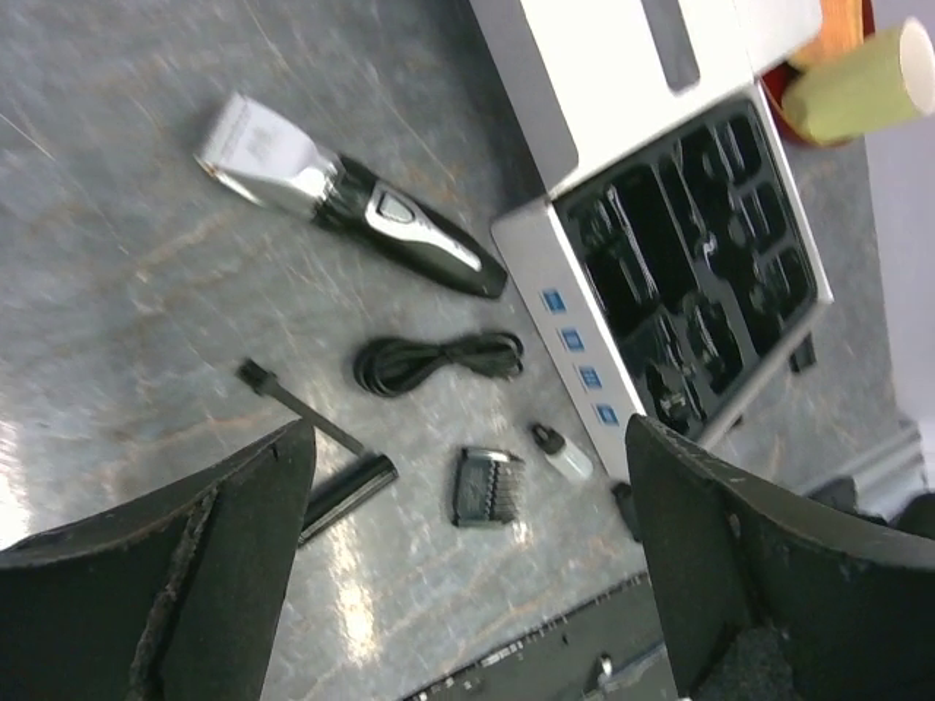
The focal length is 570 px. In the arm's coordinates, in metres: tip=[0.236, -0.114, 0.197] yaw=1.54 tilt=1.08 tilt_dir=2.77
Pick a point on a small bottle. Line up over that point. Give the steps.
Small bottle: at (563, 453)
Going straight down, the gripper lands at: (291, 417)
Offset right in the picture ≈ 0.179 m
Offset up in the picture ≈ -0.026 m
Picture right, in the arm's axes = (cos(yaw), sin(yaw)) = (cos(1.54), sin(1.54)) = (0.031, 1.000)
Picture up, in the arm's axes = (-sin(yaw), cos(yaw)) = (-1.000, 0.031)
Move = offset right · picture right + offset up · picture up = 0.179 · (0.031, 1.000) + (-0.026) · (-1.000, 0.031) = (0.032, 0.178) m
Target = tip + move = (0.236, -0.114) + (0.032, 0.178) = (0.268, 0.064) m
Distance to move = √(0.032² + 0.178²) = 0.181 m
Lined up already (within 0.02 m)? 0.181 ≥ 0.02, so no
